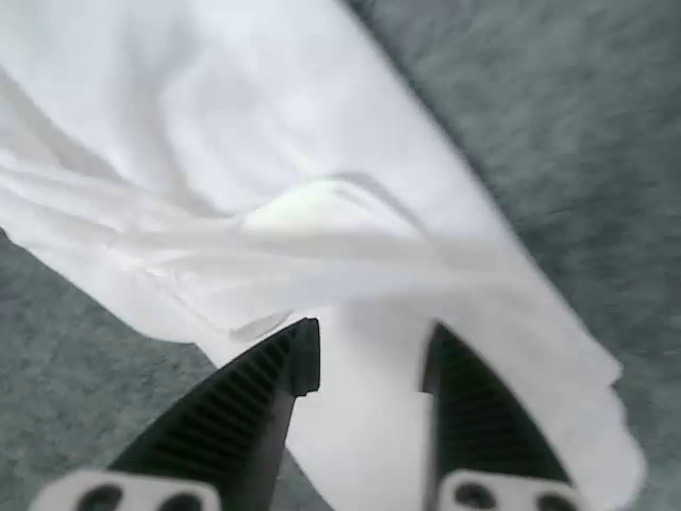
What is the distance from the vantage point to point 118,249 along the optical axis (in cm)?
14.9

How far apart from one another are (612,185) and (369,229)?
74 millimetres

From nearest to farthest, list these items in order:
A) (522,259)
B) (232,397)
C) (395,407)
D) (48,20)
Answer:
(232,397) < (48,20) < (522,259) < (395,407)

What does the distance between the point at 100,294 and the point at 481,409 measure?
0.411ft

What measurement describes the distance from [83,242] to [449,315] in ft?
0.380

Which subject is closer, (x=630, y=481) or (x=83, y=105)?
(x=83, y=105)

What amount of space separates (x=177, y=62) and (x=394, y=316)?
0.098 m

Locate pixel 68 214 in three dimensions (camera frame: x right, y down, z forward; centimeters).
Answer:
(-8.6, -1.3, 14.6)

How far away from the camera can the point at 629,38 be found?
0.131 m

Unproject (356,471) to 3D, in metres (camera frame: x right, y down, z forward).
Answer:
(0.003, 0.085, 0.191)

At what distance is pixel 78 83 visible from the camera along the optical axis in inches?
5.20

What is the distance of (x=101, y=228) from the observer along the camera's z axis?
148 millimetres

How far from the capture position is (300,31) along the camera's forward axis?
127 mm

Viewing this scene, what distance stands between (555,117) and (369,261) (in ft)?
0.224

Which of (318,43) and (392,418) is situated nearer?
(318,43)

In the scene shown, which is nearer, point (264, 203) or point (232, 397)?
point (232, 397)

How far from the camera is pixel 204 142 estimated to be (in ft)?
0.456

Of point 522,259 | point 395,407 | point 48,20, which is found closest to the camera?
point 48,20

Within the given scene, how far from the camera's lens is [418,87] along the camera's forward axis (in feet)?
0.442

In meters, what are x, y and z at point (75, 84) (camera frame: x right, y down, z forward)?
(-0.076, -0.047, 0.132)

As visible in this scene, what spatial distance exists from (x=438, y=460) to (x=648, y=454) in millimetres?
150

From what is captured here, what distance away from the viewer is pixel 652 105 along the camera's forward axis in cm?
13.7

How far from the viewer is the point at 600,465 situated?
0.172 m
